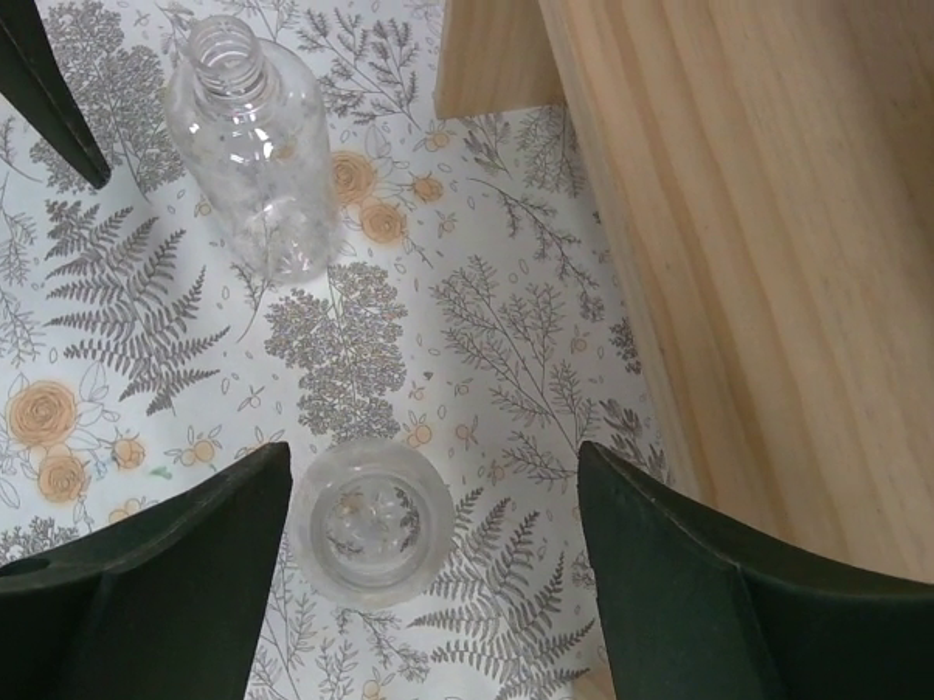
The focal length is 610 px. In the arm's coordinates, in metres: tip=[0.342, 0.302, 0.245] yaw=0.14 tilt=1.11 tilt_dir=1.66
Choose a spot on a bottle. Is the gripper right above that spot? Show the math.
Bottle: pixel (245, 120)
Going straight down, the gripper lands at: (402, 497)
Error right in the image ≈ -0.070 m
Error up in the image ≈ 0.145 m
Image right, in the arm's axes = (cos(yaw), sin(yaw)) = (cos(0.14), sin(0.14)) = (0.990, 0.140)
Image up, in the arm's axes = (-sin(yaw), cos(yaw)) = (-0.140, 0.990)
Move = error right × image right + error up × image up = -0.070 × (0.990, 0.140) + 0.145 × (-0.140, 0.990) = (-0.090, 0.134) m
Target = tip + move = (0.342, 0.302) + (-0.090, 0.134) = (0.252, 0.436) m
Length of the move = √((-0.090)² + 0.134²) = 0.161 m
Lined up (within 0.02 m)? 0.161 ≥ 0.02, so no
